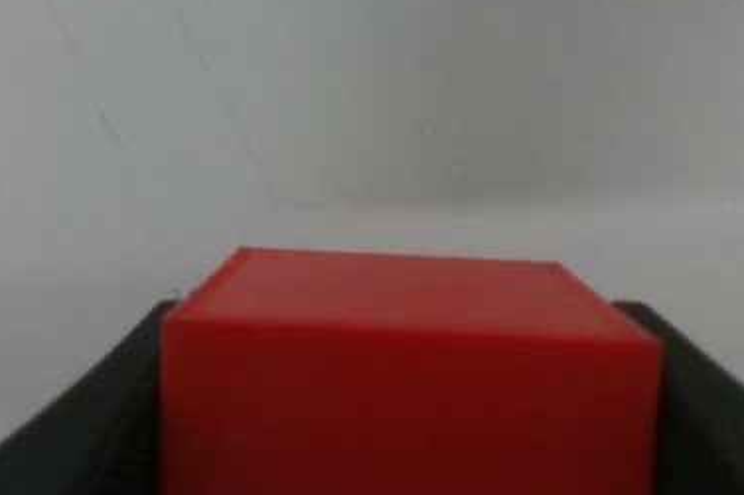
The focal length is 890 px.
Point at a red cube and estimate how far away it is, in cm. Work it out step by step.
Location: (377, 375)
Opposite edges: (160, 372), (658, 372)
Size in pixels = 658 − 160 = 498 px
Real size ≈ 5.3 cm
Depth = focal length × real size ÷ size in pixels = 890 × 5.3 ÷ 498 = 9.5 cm
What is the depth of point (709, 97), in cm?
19.2
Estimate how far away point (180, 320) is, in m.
0.09
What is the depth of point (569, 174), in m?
0.19
